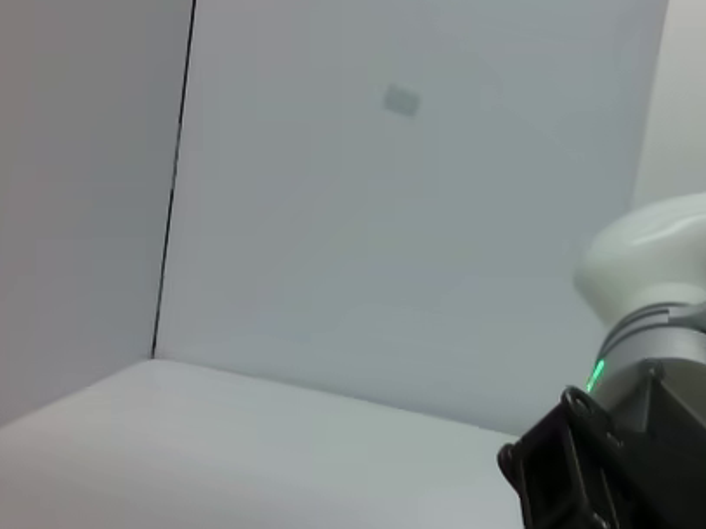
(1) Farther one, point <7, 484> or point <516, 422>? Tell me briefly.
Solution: It would be point <516, 422>.
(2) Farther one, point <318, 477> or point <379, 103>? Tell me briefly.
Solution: It would be point <379, 103>.
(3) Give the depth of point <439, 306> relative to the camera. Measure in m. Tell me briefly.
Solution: I'd estimate 0.926 meters.
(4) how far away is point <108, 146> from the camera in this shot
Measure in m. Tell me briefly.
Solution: About 0.840 meters from the camera.
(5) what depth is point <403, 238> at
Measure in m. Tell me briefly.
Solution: Roughly 0.927 meters from the viewpoint.
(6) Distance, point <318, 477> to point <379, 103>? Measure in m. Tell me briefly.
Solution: Straight line: 0.339 meters.
